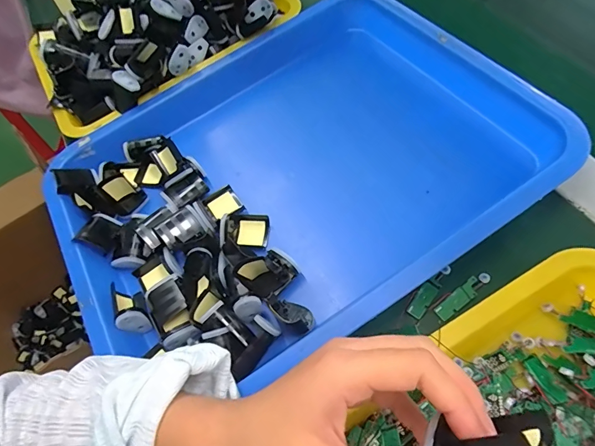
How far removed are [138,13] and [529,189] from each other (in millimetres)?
436

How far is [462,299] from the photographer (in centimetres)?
30.7

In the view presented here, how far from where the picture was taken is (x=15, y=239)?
0.970 meters

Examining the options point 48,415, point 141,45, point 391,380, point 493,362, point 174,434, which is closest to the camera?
point 391,380

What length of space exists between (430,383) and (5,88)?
1.145m

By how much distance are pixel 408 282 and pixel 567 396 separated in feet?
0.409

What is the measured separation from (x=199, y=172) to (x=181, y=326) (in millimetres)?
163

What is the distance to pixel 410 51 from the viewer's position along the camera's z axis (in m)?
0.447

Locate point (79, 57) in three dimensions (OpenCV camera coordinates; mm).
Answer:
(-270, -204, 488)

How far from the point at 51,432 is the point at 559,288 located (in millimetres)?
350

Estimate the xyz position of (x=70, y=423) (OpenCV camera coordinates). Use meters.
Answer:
(-0.134, 0.118, 0.229)

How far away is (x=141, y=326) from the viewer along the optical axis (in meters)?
0.335

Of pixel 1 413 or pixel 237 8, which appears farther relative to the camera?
pixel 237 8

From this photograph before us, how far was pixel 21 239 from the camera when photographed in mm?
976

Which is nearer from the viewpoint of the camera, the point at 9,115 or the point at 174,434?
the point at 174,434

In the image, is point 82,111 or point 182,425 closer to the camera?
point 182,425

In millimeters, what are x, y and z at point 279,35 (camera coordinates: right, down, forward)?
(-21, -222, 462)

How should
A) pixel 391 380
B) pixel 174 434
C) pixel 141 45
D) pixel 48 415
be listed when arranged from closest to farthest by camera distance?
pixel 391 380 < pixel 174 434 < pixel 48 415 < pixel 141 45

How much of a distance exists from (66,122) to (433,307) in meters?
0.462

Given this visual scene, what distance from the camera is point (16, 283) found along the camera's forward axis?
1.039m

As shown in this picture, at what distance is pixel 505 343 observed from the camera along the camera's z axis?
283 mm

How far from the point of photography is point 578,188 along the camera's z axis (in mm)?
334

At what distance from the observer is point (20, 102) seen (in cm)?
97.2
